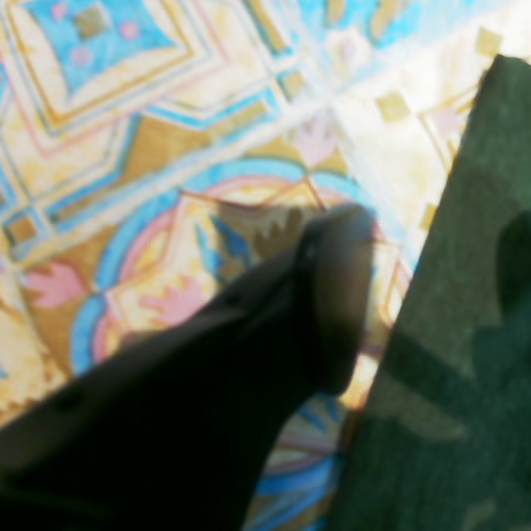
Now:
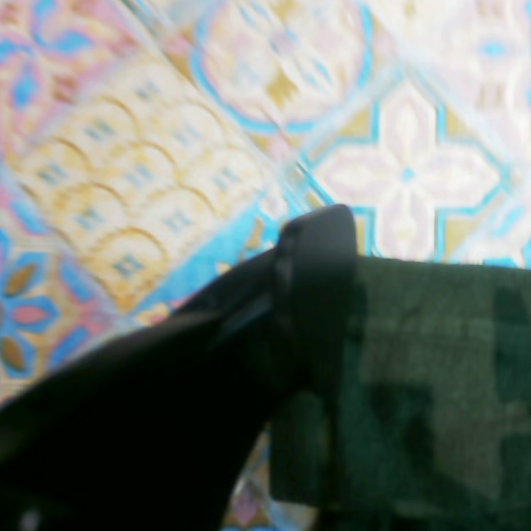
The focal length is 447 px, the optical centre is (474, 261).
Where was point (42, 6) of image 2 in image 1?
out of view
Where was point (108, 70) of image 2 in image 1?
out of view
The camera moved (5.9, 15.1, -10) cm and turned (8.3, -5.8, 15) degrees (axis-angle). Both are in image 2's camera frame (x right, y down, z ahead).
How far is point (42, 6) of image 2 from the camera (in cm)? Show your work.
In image 1: out of view, so can't triangulate
Depth by eye ≈ 22.1 cm
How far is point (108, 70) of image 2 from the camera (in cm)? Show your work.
In image 1: out of view, so can't triangulate
Depth by eye ≈ 21.5 cm
